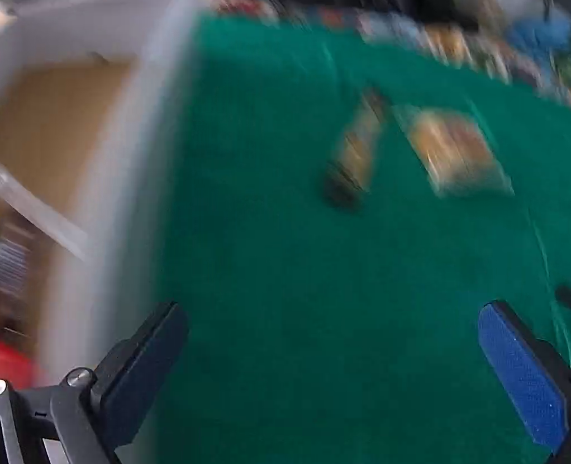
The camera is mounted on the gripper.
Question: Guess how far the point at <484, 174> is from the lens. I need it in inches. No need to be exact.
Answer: Its depth is about 12 in.

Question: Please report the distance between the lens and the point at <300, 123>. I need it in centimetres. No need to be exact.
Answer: 37 cm.

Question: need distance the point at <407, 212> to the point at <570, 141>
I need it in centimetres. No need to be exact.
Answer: roughly 48 cm

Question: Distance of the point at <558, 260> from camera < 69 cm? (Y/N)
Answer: Y

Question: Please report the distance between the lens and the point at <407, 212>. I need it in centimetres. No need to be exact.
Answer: It's about 32 cm away.

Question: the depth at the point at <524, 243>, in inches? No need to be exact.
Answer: I'd say 12 in.

